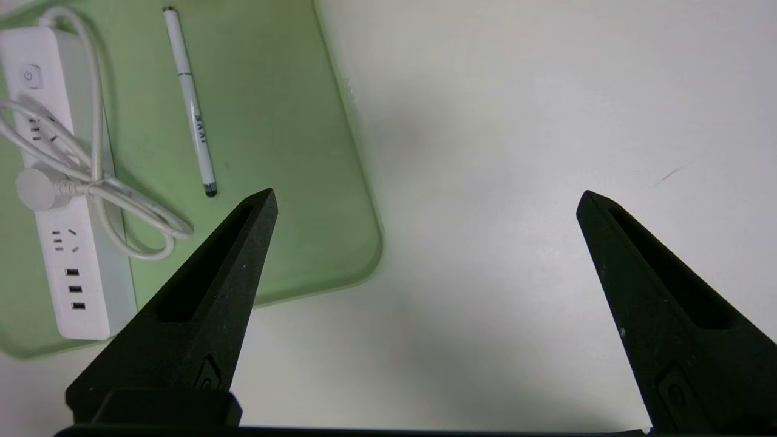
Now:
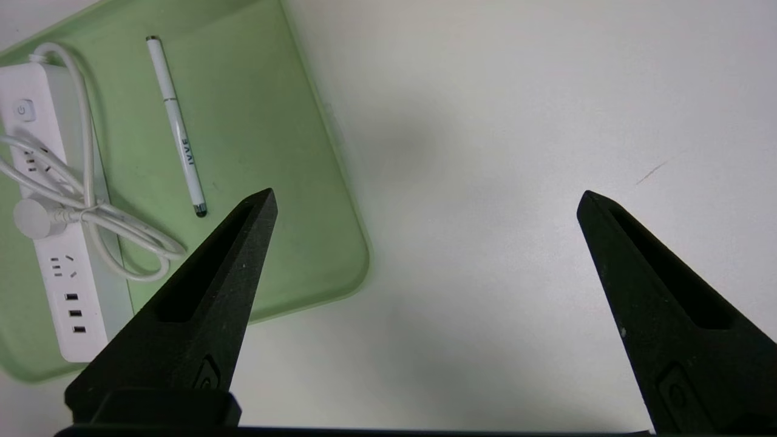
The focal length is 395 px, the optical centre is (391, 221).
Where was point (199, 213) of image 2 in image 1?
[209, 193]
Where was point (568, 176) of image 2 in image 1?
[582, 175]
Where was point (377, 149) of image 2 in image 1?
[395, 137]
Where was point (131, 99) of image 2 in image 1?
[143, 71]
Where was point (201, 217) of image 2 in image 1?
[211, 197]
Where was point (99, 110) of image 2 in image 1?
[109, 81]
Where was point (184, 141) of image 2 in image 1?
[198, 117]
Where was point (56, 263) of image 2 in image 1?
[57, 237]
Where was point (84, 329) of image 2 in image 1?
[83, 305]
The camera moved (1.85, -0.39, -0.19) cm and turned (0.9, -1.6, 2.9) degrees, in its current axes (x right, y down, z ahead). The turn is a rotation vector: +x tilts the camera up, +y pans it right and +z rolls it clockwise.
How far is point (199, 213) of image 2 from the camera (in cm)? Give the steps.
In image 1: (209, 193)
Lens distortion: small
Without the rotation = (209, 193) rotated by (-0.9, 1.6, -2.9) degrees = (221, 208)
Disparity in x = 221 - 199 = 22 px
Pixels from centre = 221 - 391 = -170 px
Depth = (focal length · move right - pixels from centre · move ahead) / disparity = (395 · 1.85 - (-170) · (-0.19)) / 22 = (730.75 - 32.3) / 22 = 698.45 / 22 = 31.7 cm
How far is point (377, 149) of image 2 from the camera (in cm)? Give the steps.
In image 1: (395, 137)
Lens distortion: small
Without the rotation = (395, 137) rotated by (-0.9, 1.6, -2.9) degrees = (402, 143)
Disparity in x = 402 - 377 = 25 px
Pixels from centre = 402 - 391 = 11 px
Depth = (focal length · move right - pixels from centre · move ahead) / disparity = (395 · 1.85 - 11 · (-0.19)) / 25 = (730.75 - (-2.09)) / 25 = 732.84 / 25 = 29.3 cm
